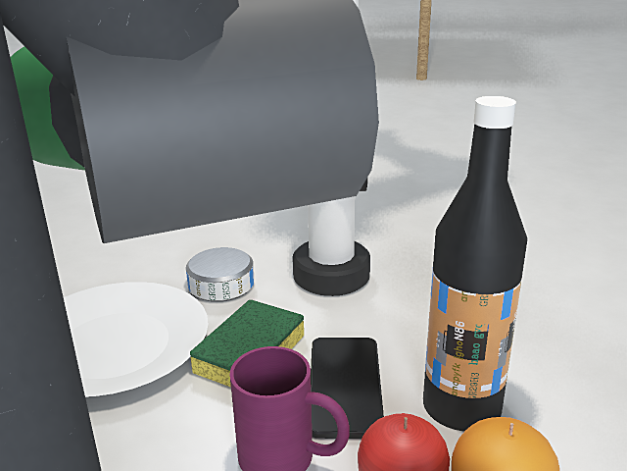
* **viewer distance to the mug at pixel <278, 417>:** 53 cm
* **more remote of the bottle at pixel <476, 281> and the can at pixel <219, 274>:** the can
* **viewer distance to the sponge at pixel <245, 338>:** 70 cm
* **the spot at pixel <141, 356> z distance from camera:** 71 cm
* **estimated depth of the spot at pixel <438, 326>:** 58 cm
